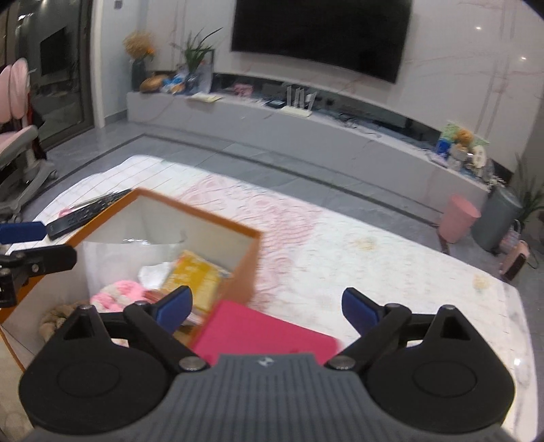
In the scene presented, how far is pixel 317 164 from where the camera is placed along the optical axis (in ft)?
5.415

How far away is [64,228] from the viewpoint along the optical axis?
1.248ft

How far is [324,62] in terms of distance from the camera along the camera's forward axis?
136.6cm

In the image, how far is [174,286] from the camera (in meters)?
0.261

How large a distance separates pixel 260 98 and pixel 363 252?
1.663m

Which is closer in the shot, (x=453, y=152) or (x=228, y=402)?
(x=228, y=402)

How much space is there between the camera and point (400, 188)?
149.9 centimetres

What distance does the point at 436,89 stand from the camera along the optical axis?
4.034ft

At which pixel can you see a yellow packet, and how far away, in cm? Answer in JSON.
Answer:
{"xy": [194, 279], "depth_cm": 29.1}

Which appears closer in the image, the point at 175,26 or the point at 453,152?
the point at 453,152

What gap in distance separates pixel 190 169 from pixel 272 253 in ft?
1.121

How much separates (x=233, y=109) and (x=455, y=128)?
156.9 centimetres

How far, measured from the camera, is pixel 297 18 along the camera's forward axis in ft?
4.027

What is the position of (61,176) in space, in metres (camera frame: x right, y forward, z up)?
(-1.354, 1.224, 0.333)

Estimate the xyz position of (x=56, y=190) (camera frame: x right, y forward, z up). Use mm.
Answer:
(-1271, 1113, 224)

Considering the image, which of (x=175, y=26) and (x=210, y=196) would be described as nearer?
(x=210, y=196)

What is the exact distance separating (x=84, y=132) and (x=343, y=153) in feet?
7.542

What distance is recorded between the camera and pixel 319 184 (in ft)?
4.868
